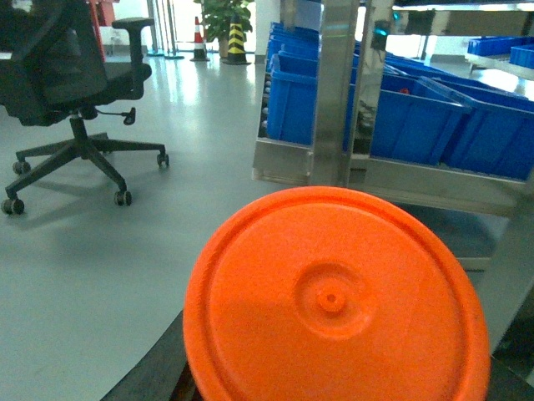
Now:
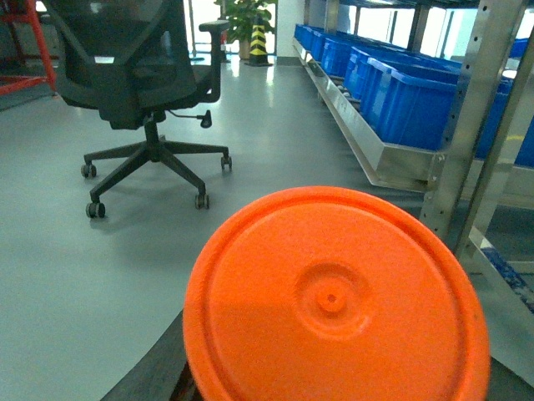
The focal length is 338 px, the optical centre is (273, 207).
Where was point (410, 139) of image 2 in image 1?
[291, 135]
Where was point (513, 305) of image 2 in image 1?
hidden
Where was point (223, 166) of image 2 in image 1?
[160, 164]
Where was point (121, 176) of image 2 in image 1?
[43, 173]
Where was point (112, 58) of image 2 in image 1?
[9, 54]
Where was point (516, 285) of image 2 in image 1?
hidden
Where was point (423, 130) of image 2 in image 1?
[301, 125]
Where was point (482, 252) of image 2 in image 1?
hidden
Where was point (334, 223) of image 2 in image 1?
moved
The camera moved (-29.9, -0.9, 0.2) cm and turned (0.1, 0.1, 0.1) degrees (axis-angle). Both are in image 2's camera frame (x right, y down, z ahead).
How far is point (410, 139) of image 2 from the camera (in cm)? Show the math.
Match in image 1: (291, 135)
Lens distortion: small
With the camera's turn undone = (291, 135) rotated by (-0.1, -0.1, -0.1) degrees = (290, 136)
Parallax in x = 290 - 410 = -120 px
Pixels from centre = 290 - 273 = 17 px
Depth = (focal length × move right - pixels from centre × move ahead) / parallax = (338 × (-29.9) - 17 × 0.2) / (-120) = (-10106.2 - 3.4) / (-120) = -10109.6 / (-120) = 84.2 cm
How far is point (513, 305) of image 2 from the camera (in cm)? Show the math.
Match in image 1: hidden, so can't triangulate
Depth by eye ≈ 65.1 cm
